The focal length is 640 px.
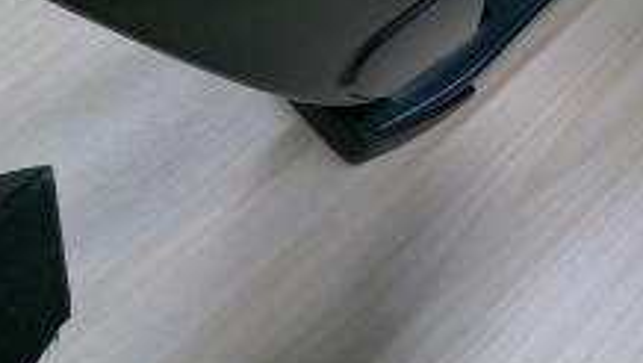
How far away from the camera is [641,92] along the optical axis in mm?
225

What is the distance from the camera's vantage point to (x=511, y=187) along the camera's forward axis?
0.667 ft

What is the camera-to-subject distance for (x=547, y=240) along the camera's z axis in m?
0.198

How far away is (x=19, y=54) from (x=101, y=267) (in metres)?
0.074

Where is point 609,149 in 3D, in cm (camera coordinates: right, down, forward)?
(9.7, -1.1, 21.4)

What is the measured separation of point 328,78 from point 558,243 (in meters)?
0.111

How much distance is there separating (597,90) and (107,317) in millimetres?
176

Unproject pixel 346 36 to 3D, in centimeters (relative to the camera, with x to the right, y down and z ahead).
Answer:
(0.4, -2.5, 11.3)

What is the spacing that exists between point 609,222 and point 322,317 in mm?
98

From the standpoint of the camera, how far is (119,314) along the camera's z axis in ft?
0.569

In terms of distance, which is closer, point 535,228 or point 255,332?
point 255,332

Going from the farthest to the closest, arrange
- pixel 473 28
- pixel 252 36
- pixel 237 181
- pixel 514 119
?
pixel 514 119 > pixel 237 181 > pixel 473 28 > pixel 252 36

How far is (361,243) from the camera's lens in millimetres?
190

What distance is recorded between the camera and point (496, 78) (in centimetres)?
21.9

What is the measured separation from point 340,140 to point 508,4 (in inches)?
2.96

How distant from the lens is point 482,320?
0.186 metres

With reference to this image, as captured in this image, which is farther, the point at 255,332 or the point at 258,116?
the point at 258,116

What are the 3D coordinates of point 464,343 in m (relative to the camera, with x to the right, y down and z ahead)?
(0.041, 0.047, 0.182)

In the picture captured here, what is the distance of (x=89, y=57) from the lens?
0.201 m

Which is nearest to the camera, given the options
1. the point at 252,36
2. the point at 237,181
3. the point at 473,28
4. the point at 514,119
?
the point at 252,36

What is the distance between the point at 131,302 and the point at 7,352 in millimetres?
95

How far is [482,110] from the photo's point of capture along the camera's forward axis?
0.213 meters
